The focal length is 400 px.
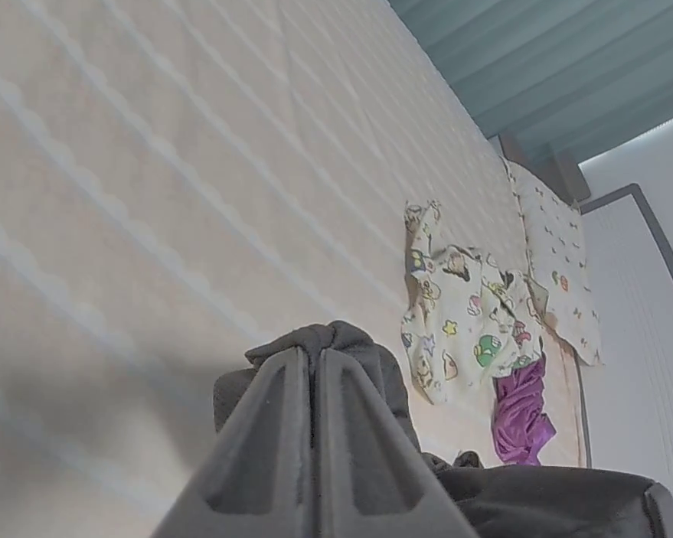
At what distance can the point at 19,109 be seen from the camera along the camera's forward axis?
0.698ft

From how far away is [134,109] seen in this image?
0.293m

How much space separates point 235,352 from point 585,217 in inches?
65.99

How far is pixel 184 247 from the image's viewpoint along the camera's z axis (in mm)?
309

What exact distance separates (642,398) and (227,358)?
1284 millimetres

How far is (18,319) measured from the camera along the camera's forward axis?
200 millimetres

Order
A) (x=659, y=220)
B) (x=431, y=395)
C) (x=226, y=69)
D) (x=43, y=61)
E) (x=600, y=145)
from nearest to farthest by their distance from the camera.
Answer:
(x=43, y=61) < (x=226, y=69) < (x=431, y=395) < (x=659, y=220) < (x=600, y=145)

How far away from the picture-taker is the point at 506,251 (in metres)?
1.042

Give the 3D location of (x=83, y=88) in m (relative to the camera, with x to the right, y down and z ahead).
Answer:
(-0.203, -0.133, 0.256)

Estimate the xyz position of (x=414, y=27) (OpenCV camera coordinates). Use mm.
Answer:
(345, -979, 1433)

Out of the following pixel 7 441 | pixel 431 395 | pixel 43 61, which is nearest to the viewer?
pixel 7 441

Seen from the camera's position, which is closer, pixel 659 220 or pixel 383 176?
pixel 383 176

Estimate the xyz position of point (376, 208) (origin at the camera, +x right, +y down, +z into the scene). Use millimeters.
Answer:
(58, -85, 570)

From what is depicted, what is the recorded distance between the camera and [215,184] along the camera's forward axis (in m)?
0.350

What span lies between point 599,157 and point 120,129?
2066 mm

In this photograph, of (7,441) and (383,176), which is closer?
(7,441)

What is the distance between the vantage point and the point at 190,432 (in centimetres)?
27.6

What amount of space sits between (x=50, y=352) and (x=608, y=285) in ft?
5.237

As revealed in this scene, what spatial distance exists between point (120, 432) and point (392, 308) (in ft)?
1.190

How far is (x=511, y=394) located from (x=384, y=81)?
654 mm

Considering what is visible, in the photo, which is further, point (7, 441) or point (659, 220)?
point (659, 220)

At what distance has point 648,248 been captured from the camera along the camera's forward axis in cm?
127.4

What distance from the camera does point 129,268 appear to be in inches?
10.48
